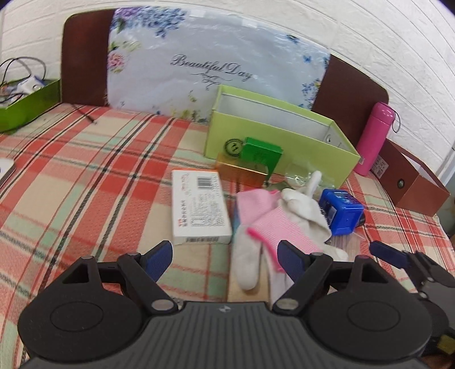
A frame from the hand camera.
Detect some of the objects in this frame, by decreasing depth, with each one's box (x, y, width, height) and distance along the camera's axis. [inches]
- pink bottle: [354, 102, 41, 74]; 14.8 in
- white floral plastic sheet: [107, 7, 223, 116]; 14.8 in
- clear plastic container: [285, 161, 50, 39]; 14.2 in
- green small box: [240, 137, 43, 42]; 12.5 in
- light green box: [204, 85, 156, 102]; 12.3 in
- blue box: [319, 189, 45, 47]; 10.4 in
- white box: [172, 169, 60, 76]; 9.6 in
- pink and white cloth: [232, 189, 108, 112]; 8.8 in
- brown box: [227, 254, 43, 51]; 7.0 in

